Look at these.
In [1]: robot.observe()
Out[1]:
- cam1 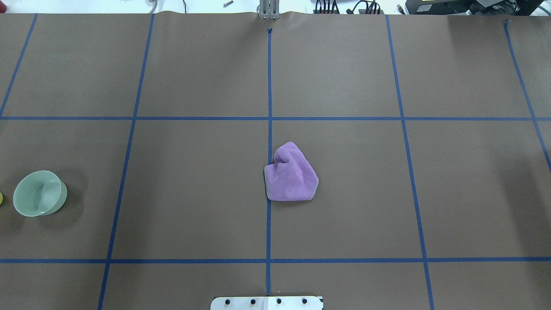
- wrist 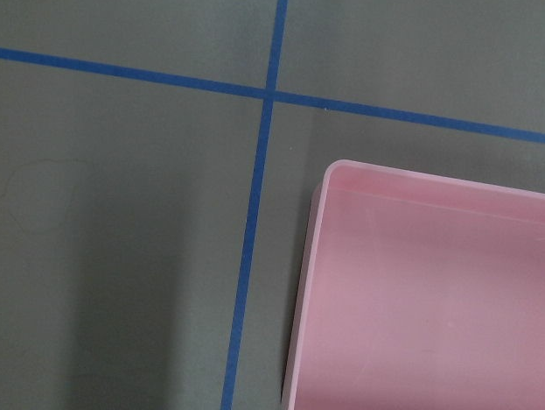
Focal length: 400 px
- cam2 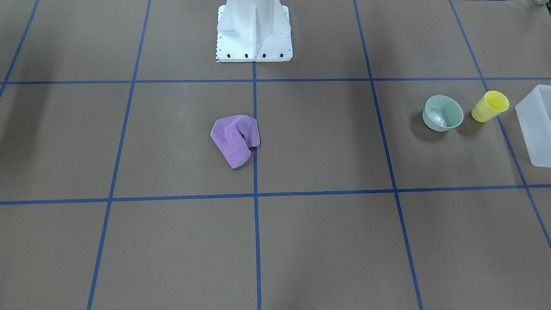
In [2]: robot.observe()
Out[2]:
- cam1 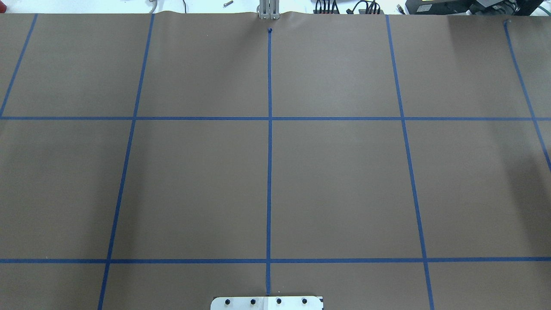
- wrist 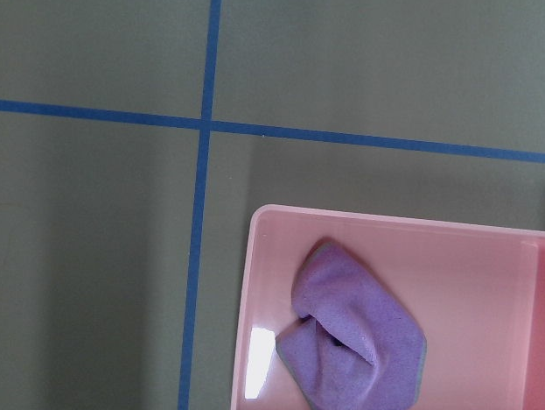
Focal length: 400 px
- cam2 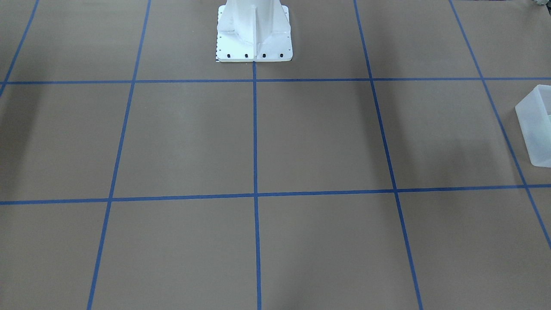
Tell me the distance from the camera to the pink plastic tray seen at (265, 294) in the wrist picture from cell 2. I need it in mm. Approximately 396 mm
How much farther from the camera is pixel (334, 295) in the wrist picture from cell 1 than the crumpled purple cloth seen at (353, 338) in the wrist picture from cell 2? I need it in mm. 51 mm
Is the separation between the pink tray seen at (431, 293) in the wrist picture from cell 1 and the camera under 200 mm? No
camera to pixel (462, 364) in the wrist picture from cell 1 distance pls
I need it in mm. Approximately 393 mm
